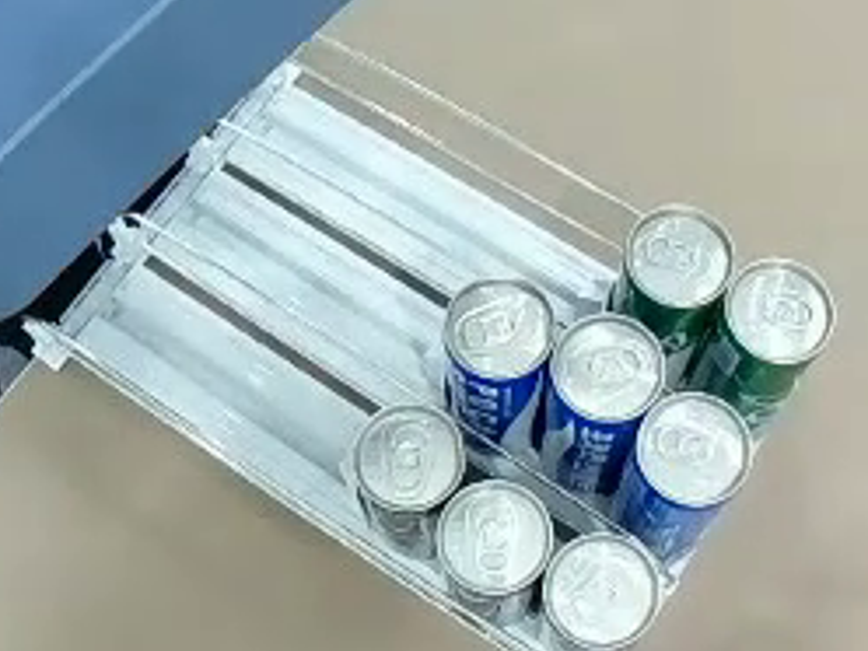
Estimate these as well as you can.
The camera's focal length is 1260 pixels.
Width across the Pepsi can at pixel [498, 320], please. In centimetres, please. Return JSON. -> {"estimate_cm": 4.4}
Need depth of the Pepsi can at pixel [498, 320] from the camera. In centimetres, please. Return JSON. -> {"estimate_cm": 56.7}
